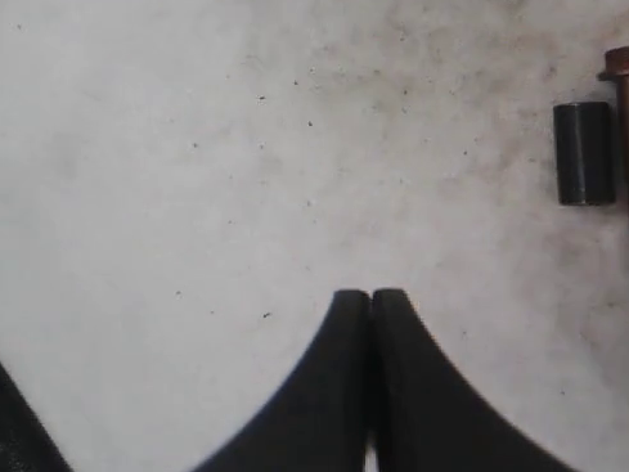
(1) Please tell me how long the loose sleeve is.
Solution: 34mm
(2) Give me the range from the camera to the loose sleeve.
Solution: 207mm
